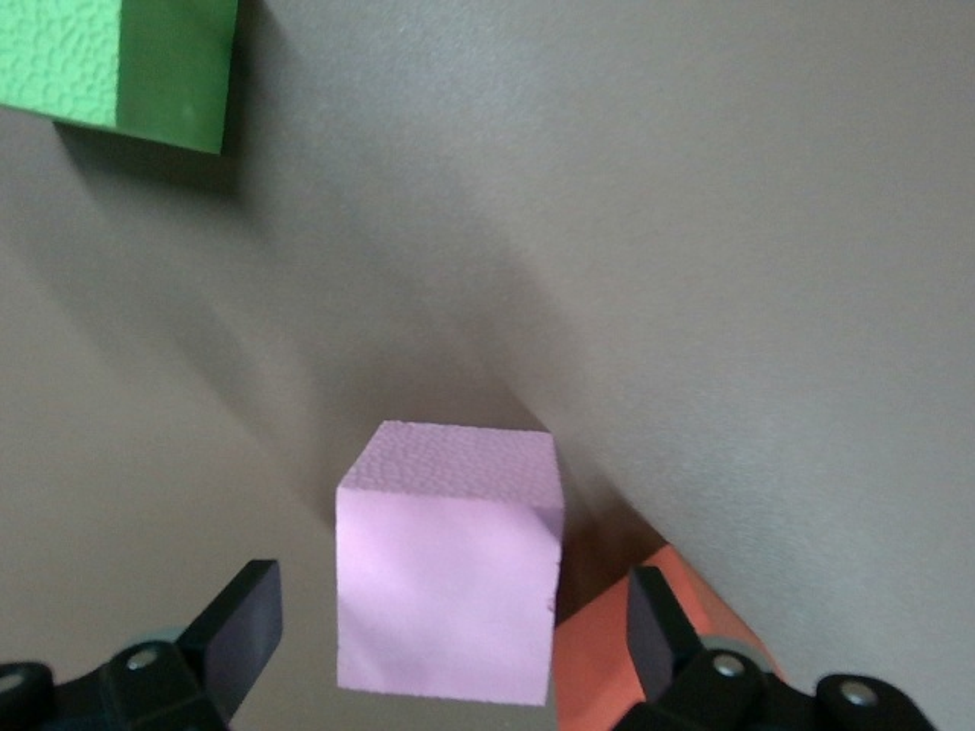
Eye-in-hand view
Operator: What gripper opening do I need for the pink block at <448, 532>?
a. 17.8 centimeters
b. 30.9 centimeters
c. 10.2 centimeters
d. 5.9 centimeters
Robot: d.
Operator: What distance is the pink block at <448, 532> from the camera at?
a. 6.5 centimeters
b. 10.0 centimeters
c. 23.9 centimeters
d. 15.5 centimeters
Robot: d.
